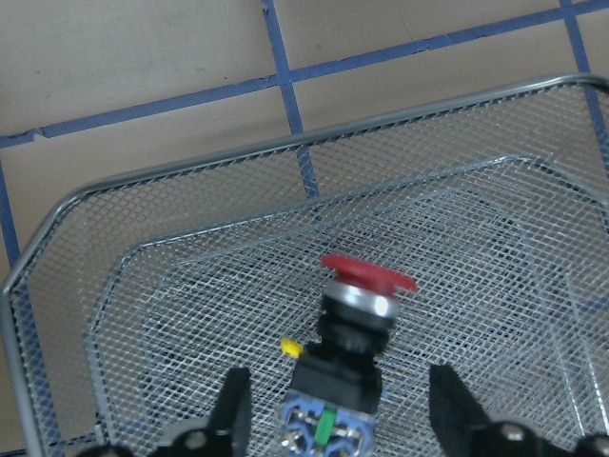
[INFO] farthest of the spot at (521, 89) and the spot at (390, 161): spot at (390, 161)
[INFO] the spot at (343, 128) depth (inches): 8.0
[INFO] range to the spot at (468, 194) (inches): 13.8
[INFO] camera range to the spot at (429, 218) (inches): 13.6
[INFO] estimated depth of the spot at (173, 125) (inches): 13.9
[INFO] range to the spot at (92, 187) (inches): 7.6
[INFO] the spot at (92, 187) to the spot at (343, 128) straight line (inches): 4.5
